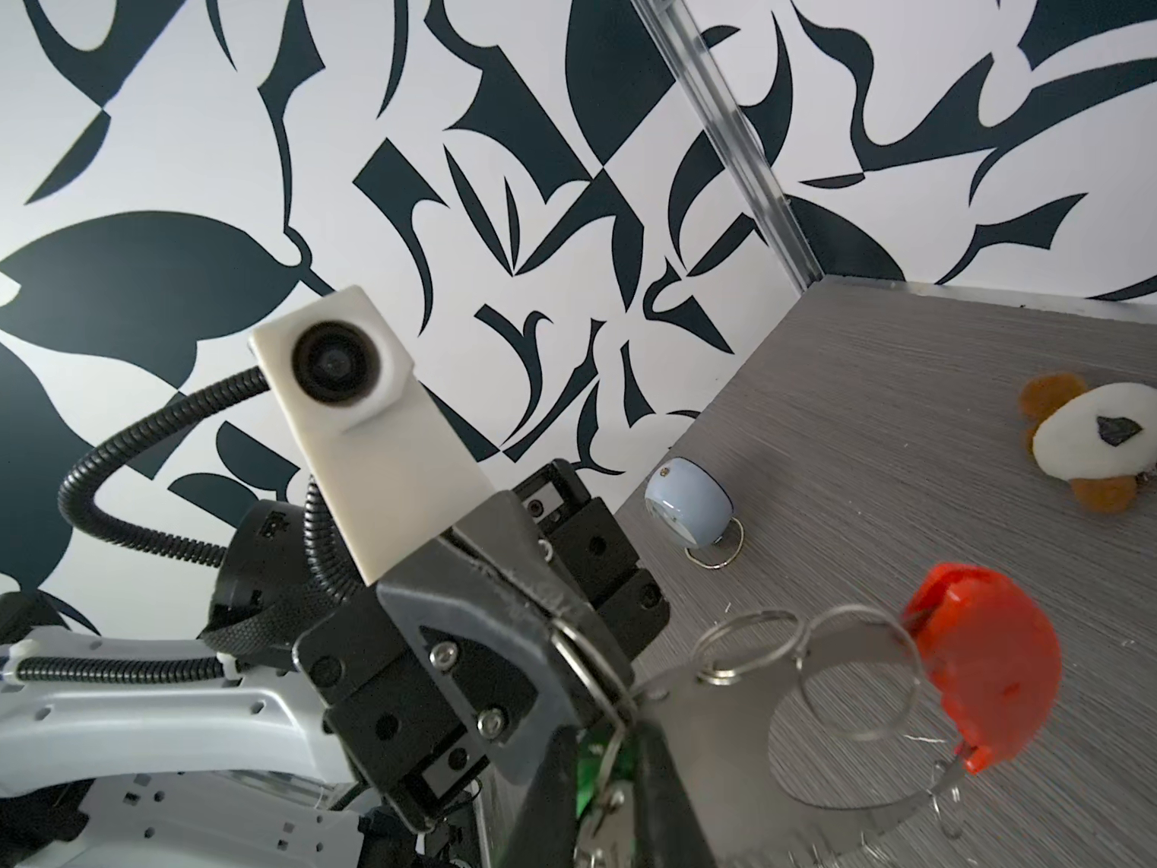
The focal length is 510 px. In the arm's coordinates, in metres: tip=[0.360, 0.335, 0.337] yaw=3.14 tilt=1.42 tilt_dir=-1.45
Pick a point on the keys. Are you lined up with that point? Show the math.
Keys: at (594, 777)
Going straight down, the gripper lands at: (604, 753)
Offset right in the image ≈ 0.003 m
Offset up in the image ≈ -0.007 m
Image right, in the arm's axes = (cos(yaw), sin(yaw)) = (cos(3.14), sin(3.14)) = (-1.000, 0.002)
Image up, in the arm's axes = (-sin(yaw), cos(yaw)) = (-0.002, -1.000)
Move = offset right * image right + offset up * image up = 0.003 * (-1.000, 0.002) + (-0.007) * (-0.002, -1.000) = (-0.003, 0.007) m
Target = tip + move = (0.360, 0.335) + (-0.003, 0.007) = (0.357, 0.342) m
Distance to move = sqrt((-0.003)^2 + 0.007^2) = 0.008 m
Lined up (within 0.02 m)? 0.008 < 0.02, so yes
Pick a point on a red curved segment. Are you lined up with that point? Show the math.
Red curved segment: at (978, 678)
Going straight down, the gripper lands at: (604, 753)
Offset right in the image ≈ 0.061 m
Offset up in the image ≈ 0.012 m
Image right, in the arm's axes = (cos(yaw), sin(yaw)) = (cos(3.14), sin(3.14)) = (-1.000, 0.002)
Image up, in the arm's axes = (-sin(yaw), cos(yaw)) = (-0.002, -1.000)
Move = offset right * image right + offset up * image up = 0.061 * (-1.000, 0.002) + 0.012 * (-0.002, -1.000) = (-0.061, -0.012) m
Target = tip + move = (0.360, 0.335) + (-0.061, -0.012) = (0.299, 0.323) m
Distance to move = sqrt((-0.061)^2 + (-0.012)^2) = 0.062 m
Lined up (within 0.02 m)? 0.062 >= 0.02, so no
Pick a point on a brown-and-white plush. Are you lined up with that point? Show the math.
Brown-and-white plush: at (1104, 442)
Going straight down, the gripper lands at: (604, 753)
Offset right in the image ≈ 0.196 m
Offset up in the image ≈ 0.221 m
Image right, in the arm's axes = (cos(yaw), sin(yaw)) = (cos(3.14), sin(3.14)) = (-1.000, 0.002)
Image up, in the arm's axes = (-sin(yaw), cos(yaw)) = (-0.002, -1.000)
Move = offset right * image right + offset up * image up = 0.196 * (-1.000, 0.002) + 0.221 * (-0.002, -1.000) = (-0.196, -0.221) m
Target = tip + move = (0.360, 0.335) + (-0.196, -0.221) = (0.164, 0.114) m
Distance to move = sqrt((-0.196)^2 + (-0.221)^2) = 0.295 m
Lined up (within 0.02 m)? 0.295 >= 0.02, so no
